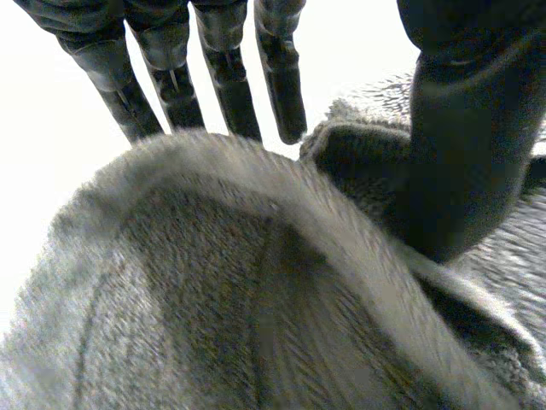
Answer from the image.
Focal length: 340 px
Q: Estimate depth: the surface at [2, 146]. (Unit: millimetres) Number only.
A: 496
